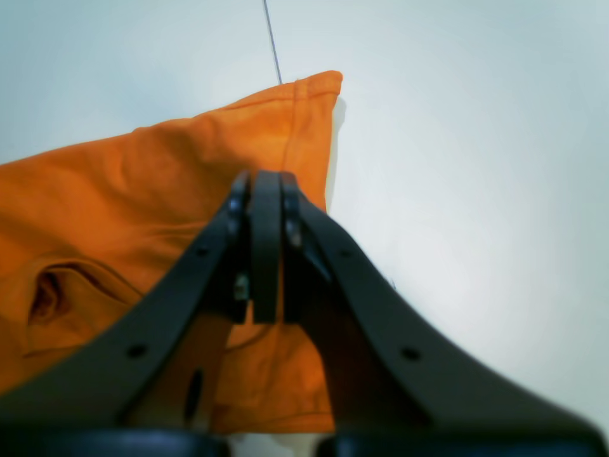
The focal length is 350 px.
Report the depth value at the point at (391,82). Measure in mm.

About 183 millimetres from the camera.

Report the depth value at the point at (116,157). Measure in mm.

About 161 millimetres from the camera.

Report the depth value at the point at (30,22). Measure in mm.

About 199 millimetres from the camera.

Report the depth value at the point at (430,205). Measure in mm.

About 182 millimetres from the camera.

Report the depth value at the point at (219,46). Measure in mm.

About 190 millimetres from the camera.

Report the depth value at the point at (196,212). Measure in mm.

About 161 millimetres from the camera.

